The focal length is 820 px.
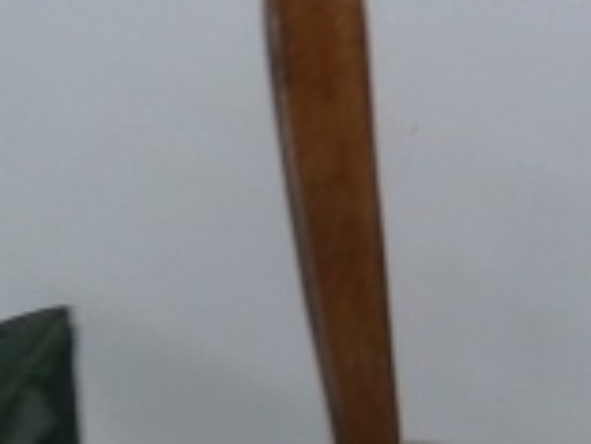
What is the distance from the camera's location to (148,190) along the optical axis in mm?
251

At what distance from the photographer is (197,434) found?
0.205 metres

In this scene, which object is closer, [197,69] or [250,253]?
[250,253]

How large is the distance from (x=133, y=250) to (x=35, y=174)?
0.043 metres

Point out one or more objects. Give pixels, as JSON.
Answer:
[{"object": "wooden spoon", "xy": [344, 280]}]

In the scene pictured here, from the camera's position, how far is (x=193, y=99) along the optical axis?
273 millimetres

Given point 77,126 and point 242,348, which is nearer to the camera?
point 242,348

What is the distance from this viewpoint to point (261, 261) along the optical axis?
237 mm

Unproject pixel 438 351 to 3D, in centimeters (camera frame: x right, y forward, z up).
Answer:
(3.9, 22.0, -3.5)

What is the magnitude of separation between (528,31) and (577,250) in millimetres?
89

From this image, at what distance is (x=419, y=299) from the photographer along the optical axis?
0.230m

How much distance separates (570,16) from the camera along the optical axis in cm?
29.5

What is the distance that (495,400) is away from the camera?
212 mm

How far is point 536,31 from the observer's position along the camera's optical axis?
0.291 m

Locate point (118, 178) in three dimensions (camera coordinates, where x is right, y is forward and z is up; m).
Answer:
(-0.054, 0.254, 0.013)

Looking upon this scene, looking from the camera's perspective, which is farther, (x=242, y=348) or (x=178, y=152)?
(x=178, y=152)

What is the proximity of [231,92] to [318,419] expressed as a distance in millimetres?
118

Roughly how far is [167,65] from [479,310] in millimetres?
134
